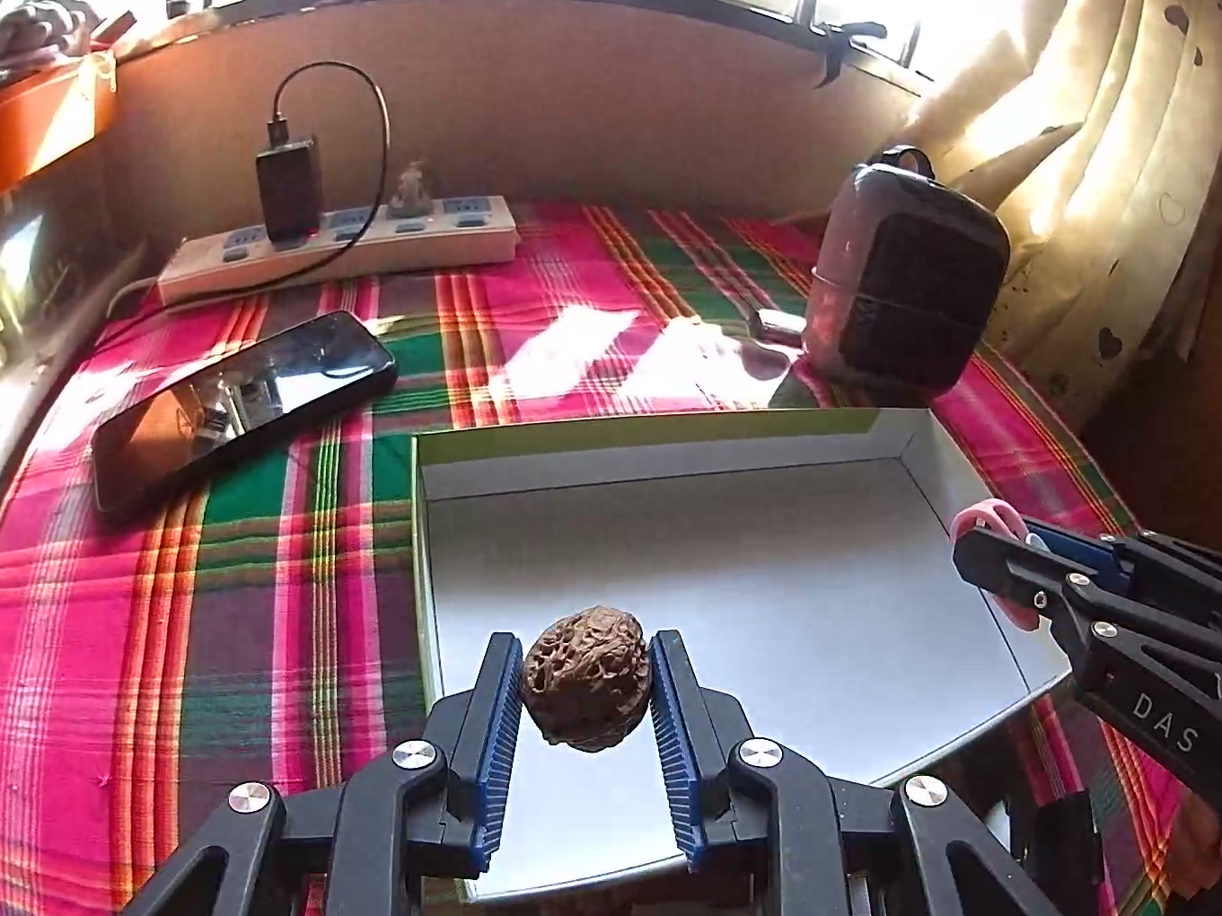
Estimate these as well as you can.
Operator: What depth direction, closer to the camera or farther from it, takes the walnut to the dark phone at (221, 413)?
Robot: farther
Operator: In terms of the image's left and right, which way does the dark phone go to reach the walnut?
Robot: right
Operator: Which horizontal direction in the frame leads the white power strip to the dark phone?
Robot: left
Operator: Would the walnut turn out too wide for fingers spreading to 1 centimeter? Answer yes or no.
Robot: yes
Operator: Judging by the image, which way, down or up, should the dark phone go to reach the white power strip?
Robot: up
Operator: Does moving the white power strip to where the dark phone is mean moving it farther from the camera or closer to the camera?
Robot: closer
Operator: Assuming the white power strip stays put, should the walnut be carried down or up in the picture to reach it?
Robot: up
